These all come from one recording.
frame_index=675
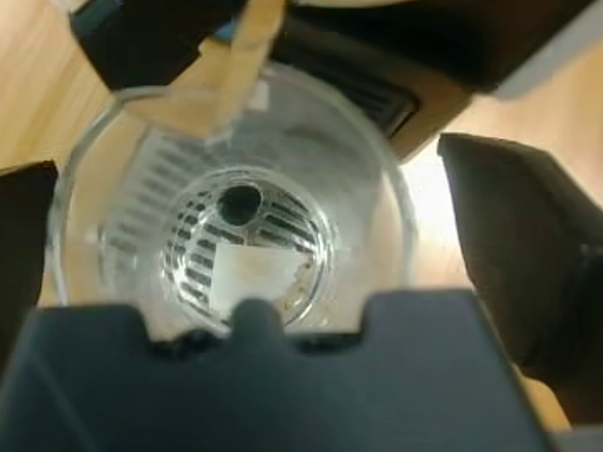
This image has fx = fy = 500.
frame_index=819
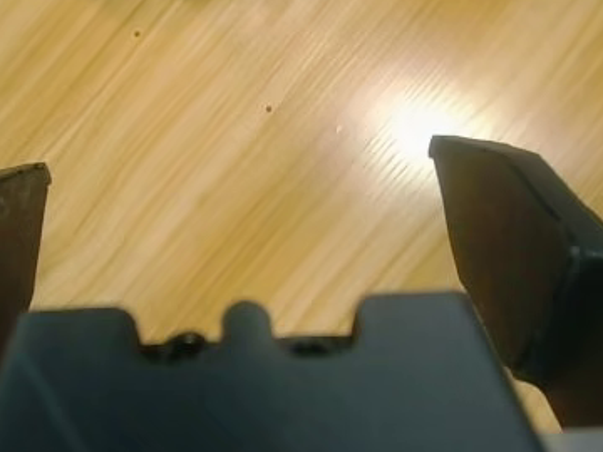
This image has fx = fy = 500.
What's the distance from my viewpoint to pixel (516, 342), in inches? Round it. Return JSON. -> {"value_in": 4}
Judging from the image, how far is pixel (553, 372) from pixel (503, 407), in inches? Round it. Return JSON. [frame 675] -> {"value_in": 2}
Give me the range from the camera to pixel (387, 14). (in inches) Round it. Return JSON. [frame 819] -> {"value_in": 13}
